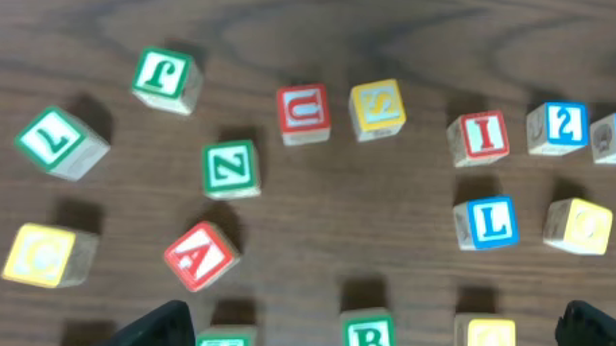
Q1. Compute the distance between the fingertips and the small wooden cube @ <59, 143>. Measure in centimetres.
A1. ~24.4cm.

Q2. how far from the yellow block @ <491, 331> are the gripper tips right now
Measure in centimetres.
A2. ~19.4cm.

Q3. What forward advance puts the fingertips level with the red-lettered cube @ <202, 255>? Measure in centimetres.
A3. ~13.3cm.

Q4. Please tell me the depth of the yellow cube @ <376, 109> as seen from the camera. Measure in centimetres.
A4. ~28.0cm.

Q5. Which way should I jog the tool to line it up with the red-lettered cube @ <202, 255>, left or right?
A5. Left.

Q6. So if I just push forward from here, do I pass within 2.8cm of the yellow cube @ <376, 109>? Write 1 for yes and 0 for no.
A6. 1

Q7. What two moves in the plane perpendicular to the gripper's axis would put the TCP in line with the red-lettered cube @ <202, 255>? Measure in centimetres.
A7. Left: 9.7cm; down: 8.1cm.

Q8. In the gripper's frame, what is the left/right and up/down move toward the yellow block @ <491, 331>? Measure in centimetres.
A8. Right: 7.2cm; down: 13.0cm.

